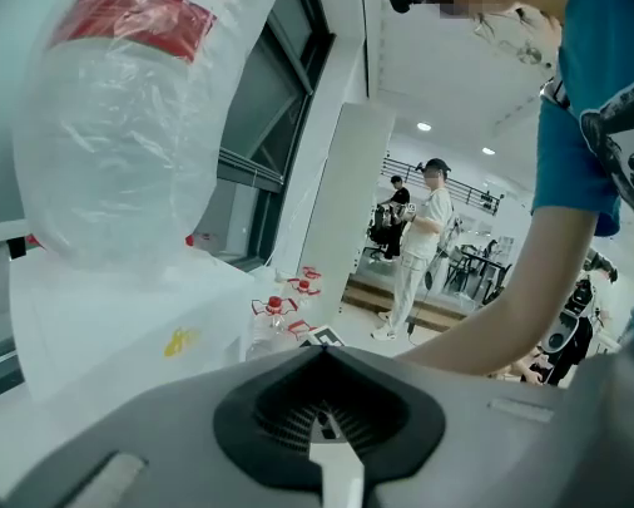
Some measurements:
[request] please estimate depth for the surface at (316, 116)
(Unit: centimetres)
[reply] approximately 129.0 cm
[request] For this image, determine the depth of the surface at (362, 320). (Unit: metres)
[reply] approximately 1.981 m
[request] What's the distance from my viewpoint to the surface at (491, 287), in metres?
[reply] approximately 2.179 m
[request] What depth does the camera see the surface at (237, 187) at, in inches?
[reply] approximately 51.8 in
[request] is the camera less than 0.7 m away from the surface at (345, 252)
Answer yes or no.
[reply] no
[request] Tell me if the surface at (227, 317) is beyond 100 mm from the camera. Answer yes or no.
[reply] yes
